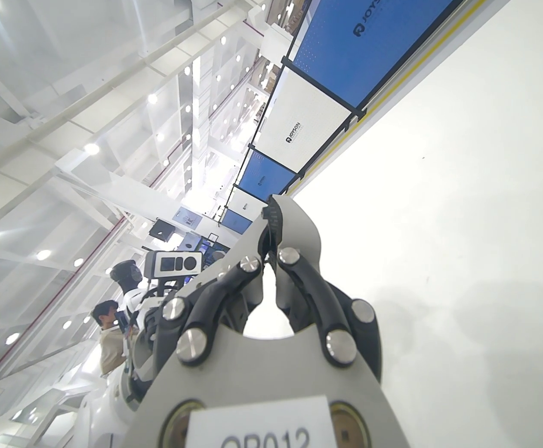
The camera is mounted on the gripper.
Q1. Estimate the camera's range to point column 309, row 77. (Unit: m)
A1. 2.0m

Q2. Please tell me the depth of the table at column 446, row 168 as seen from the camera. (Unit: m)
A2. 0.2m

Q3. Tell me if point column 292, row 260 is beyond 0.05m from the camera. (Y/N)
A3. Y

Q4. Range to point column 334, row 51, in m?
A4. 1.8m

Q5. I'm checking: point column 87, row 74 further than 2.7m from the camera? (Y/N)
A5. Y

